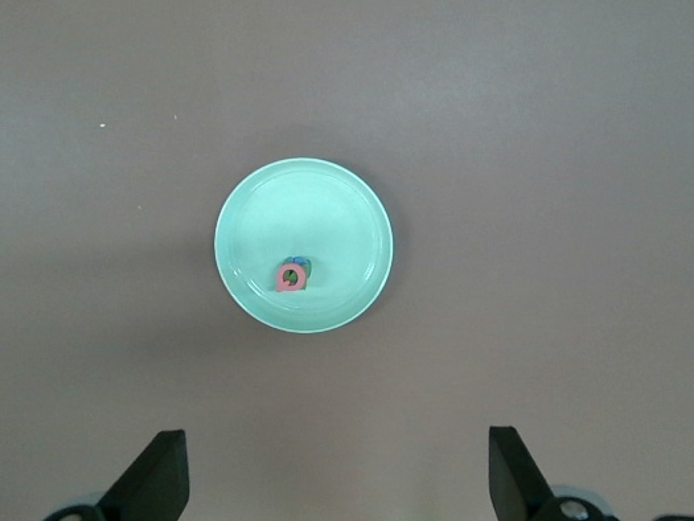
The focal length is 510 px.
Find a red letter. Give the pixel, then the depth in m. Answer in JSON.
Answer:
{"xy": [294, 277], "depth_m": 0.576}

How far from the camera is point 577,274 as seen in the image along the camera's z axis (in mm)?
591

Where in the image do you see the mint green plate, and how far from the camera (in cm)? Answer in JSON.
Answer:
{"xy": [316, 204], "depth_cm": 58.2}

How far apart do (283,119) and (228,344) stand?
0.893ft

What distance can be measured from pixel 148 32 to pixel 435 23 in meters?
0.308

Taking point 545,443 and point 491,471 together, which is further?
point 545,443

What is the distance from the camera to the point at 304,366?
62.5 cm

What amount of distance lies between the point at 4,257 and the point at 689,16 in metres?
0.816

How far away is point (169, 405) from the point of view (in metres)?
0.641

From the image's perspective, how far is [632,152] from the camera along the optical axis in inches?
22.06

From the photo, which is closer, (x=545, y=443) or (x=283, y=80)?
(x=283, y=80)

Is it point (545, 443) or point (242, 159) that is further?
point (545, 443)

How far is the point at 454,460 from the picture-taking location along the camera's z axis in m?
0.645

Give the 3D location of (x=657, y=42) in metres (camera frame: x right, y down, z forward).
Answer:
(0.341, -0.238, 0.536)

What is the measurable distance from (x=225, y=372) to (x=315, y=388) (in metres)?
0.111

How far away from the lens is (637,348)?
23.92 inches

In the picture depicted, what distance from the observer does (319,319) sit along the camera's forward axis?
0.599 meters

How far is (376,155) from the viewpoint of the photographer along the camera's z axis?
1.874 ft

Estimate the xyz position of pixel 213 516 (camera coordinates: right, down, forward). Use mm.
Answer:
(-172, 330, 671)
